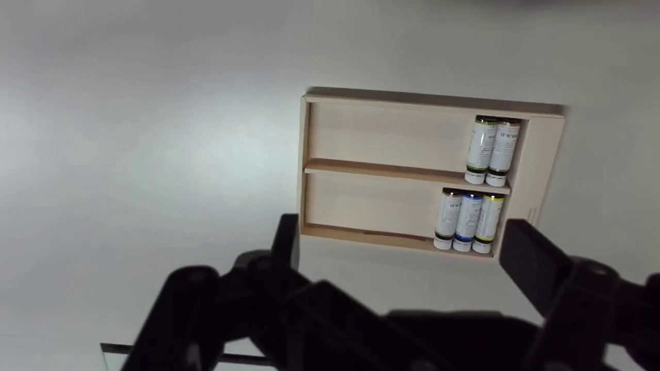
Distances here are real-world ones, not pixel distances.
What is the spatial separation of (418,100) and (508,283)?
0.279 m

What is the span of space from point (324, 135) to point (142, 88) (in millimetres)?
230

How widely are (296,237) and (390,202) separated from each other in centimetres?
35.0

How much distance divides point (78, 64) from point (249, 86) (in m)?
0.213

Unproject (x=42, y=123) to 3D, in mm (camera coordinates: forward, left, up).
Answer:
(494, 378, 83)

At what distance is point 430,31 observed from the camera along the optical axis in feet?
1.342

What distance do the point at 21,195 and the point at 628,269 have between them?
0.827 m

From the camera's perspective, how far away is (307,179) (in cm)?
48.3

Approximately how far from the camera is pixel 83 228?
54.6cm

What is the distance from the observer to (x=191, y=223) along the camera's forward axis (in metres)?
0.526

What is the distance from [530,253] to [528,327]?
52mm

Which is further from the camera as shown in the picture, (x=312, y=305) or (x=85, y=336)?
(x=85, y=336)

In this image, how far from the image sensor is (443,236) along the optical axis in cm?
47.6

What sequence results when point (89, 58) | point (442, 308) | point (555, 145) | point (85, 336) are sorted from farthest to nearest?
point (85, 336) > point (442, 308) > point (89, 58) > point (555, 145)

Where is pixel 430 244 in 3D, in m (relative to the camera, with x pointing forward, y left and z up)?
(0.492, -0.127, -0.074)

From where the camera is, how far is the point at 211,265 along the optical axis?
21.58 inches

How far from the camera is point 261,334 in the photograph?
116mm

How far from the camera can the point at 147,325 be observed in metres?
0.088

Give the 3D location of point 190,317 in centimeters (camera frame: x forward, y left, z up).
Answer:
(9.1, 3.4, -3.1)

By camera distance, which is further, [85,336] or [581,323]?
[85,336]

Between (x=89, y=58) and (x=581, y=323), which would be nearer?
(x=581, y=323)

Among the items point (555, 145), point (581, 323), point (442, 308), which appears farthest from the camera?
point (442, 308)

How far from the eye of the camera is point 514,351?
0.277 feet
